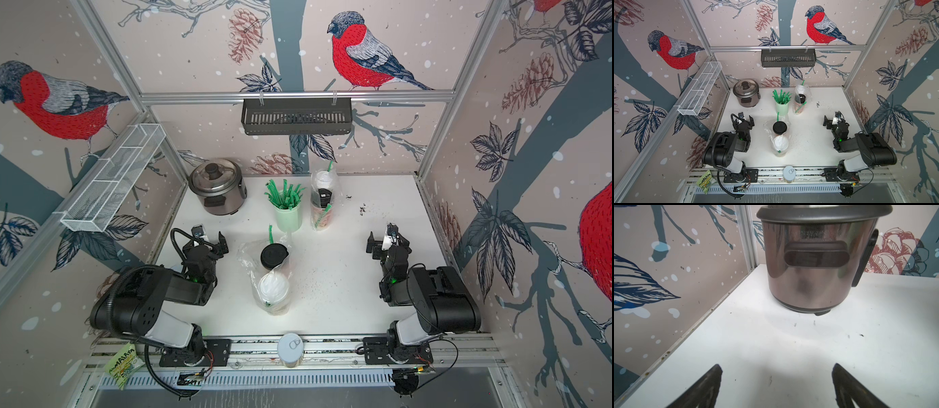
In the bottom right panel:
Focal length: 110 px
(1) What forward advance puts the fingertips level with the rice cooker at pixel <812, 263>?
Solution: 8.3 cm
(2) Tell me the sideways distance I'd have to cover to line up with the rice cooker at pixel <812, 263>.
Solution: right 4.5 cm
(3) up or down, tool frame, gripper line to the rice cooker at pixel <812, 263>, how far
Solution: up 6.7 cm
